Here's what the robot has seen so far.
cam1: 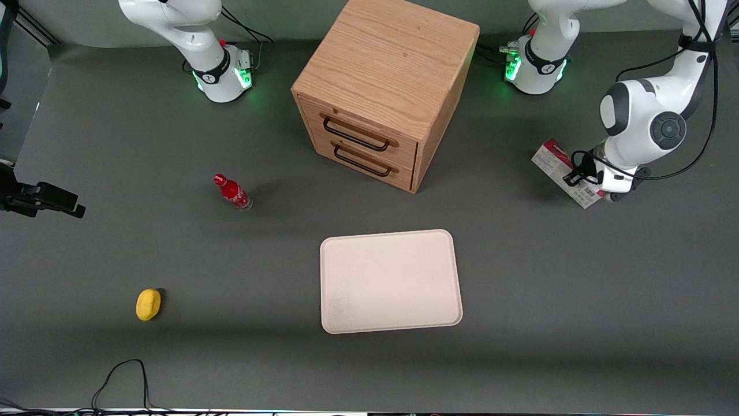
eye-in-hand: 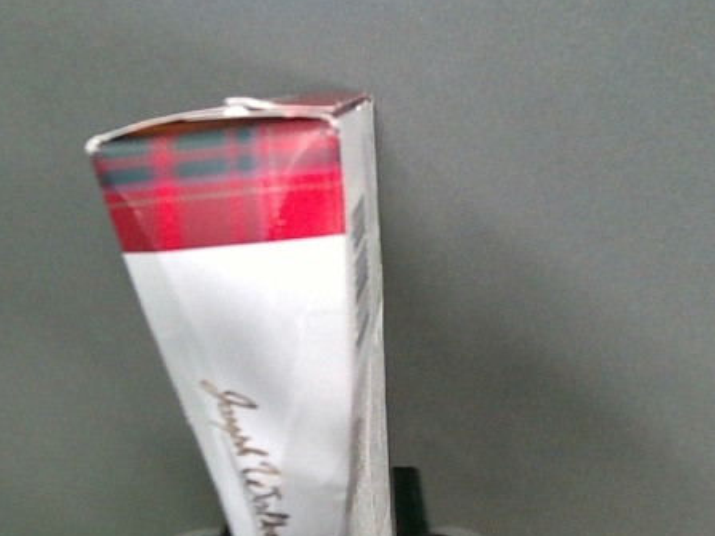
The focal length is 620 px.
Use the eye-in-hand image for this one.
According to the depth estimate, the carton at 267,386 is 105mm from the camera.
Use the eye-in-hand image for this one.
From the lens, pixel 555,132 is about 181mm away.
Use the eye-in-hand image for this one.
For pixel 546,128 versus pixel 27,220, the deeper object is pixel 27,220.
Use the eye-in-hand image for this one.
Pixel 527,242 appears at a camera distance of 191mm.
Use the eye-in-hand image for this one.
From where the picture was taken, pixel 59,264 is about 213mm away.
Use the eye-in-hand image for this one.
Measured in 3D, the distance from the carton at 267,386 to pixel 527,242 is 113mm.
